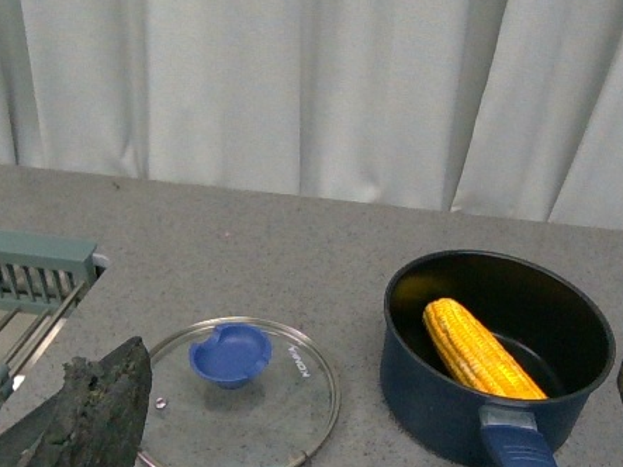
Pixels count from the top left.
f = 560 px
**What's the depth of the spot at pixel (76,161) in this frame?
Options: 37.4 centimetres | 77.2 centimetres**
77.2 centimetres

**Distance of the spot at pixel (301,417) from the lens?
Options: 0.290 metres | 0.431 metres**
0.431 metres

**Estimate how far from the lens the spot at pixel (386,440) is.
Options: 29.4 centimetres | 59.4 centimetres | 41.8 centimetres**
41.8 centimetres

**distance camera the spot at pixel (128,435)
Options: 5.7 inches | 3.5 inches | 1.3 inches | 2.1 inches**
3.5 inches

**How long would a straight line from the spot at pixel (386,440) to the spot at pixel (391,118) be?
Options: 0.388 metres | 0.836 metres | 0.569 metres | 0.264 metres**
0.388 metres

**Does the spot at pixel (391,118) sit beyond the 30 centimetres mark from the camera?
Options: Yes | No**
Yes

